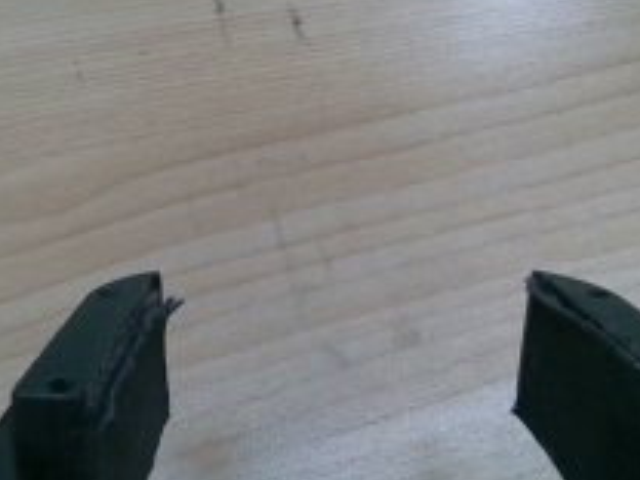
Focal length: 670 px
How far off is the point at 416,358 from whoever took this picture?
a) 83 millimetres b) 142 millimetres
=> b
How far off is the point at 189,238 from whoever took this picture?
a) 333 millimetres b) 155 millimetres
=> b
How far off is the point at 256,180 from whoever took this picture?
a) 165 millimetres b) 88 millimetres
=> a
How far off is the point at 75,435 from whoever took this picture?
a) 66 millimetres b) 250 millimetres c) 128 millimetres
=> a
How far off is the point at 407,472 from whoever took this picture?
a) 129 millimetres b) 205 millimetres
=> a
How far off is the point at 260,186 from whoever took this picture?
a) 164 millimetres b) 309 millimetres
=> a
